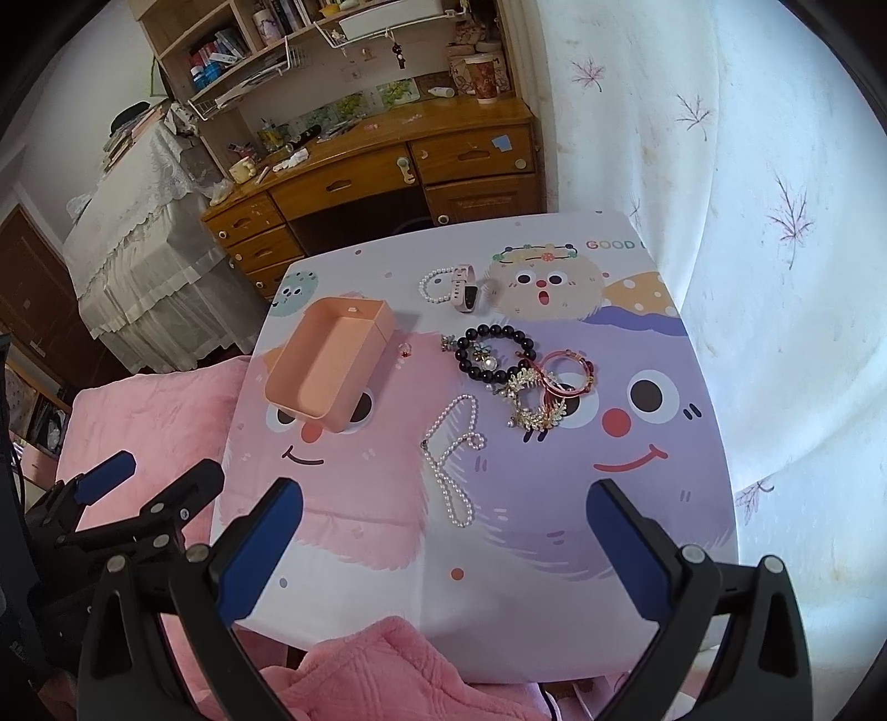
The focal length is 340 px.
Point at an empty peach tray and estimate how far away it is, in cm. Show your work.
Pixel: (327, 364)
Endpoints: (296, 416), (354, 297)
Size in the image = √((354 − 296)² + (416 − 297)²) = 132 px
Real size ≈ 18.3 cm
Depth = focal length × real size ÷ size in the image = 340 × 18.3 ÷ 132 = 47.1 cm
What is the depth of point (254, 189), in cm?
85.7
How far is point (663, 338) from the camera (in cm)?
36.2
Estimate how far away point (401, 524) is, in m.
0.331
